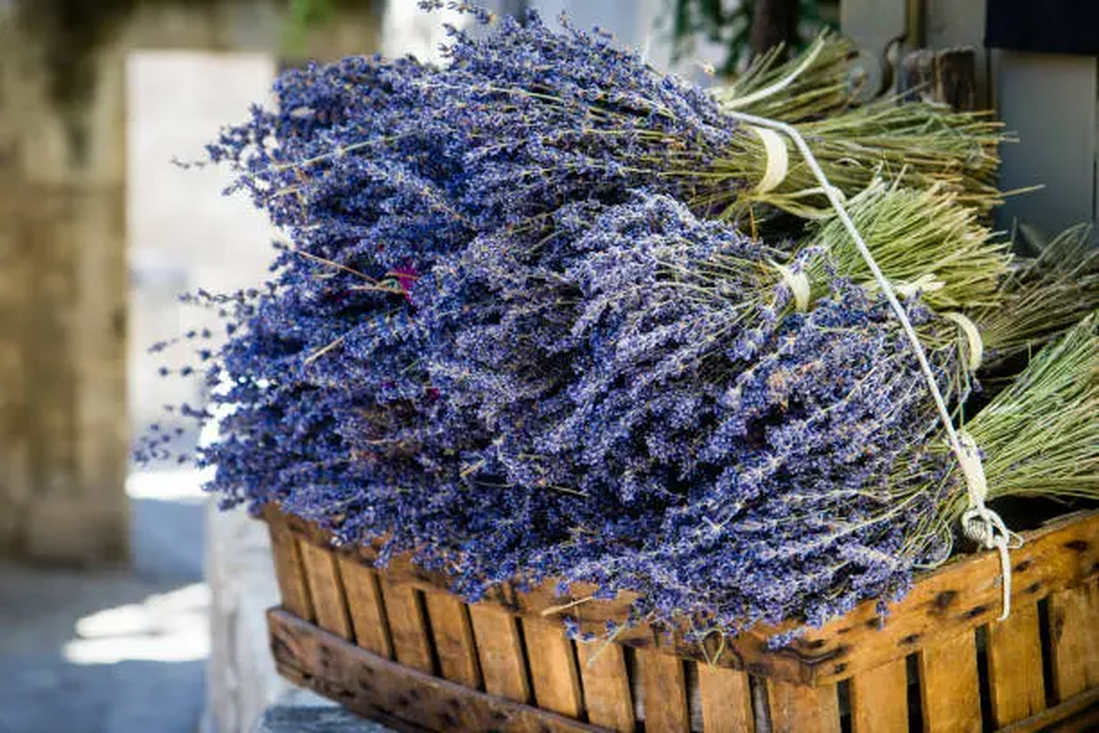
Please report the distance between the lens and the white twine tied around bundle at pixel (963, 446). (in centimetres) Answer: It's roughly 145.9 cm from the lens.
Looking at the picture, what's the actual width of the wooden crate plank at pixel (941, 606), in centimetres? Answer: Probably around 4.3 cm.
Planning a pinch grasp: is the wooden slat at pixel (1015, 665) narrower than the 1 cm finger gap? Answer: No
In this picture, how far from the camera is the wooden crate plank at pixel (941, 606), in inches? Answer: It's 57.2 in away.
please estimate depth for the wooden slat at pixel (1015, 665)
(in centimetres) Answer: Close to 153.9 cm.
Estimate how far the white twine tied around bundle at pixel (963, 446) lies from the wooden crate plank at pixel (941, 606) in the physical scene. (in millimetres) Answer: That's roughly 105 mm.
